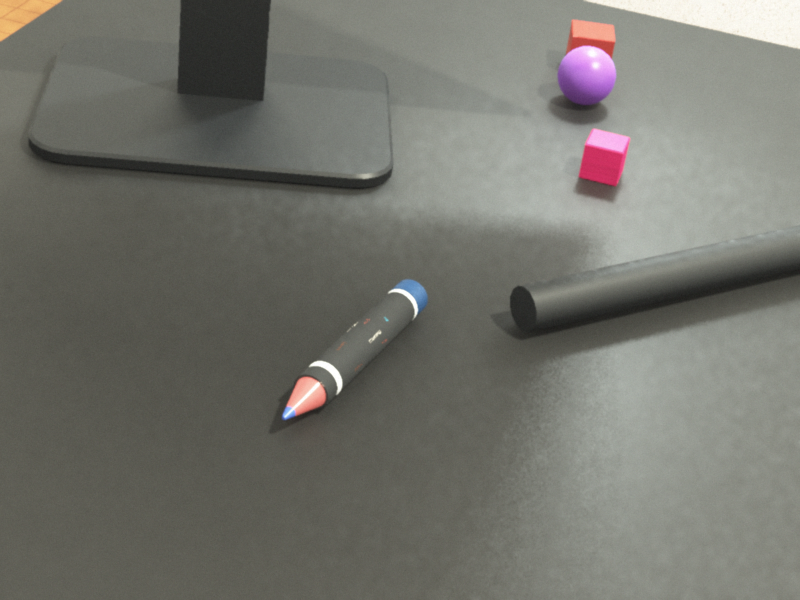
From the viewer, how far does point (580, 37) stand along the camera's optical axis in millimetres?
1063

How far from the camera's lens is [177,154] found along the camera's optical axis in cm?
89.0

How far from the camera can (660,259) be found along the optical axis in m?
0.821

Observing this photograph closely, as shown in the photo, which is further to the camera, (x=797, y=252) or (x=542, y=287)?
(x=797, y=252)

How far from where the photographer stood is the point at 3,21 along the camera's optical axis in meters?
2.802

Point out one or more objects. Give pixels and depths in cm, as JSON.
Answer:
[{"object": "ball", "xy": [586, 75], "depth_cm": 101.3}, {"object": "marker", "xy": [356, 348], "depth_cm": 73.0}]

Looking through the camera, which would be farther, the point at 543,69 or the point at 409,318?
the point at 543,69

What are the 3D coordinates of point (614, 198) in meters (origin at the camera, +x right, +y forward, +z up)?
(0.133, 0.929, 0.063)

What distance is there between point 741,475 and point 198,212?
34.0 centimetres

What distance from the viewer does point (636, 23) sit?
3.869 feet

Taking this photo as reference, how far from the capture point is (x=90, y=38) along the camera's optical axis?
1.014m

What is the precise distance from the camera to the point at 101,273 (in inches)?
31.16

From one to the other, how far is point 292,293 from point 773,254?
0.275 meters

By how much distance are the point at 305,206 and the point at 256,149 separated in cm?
5.7

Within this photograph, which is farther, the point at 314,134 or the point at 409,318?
the point at 314,134

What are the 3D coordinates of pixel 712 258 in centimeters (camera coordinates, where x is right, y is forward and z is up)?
(17.3, 83.1, 2.3)

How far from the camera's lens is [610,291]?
797mm

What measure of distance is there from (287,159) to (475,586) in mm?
357
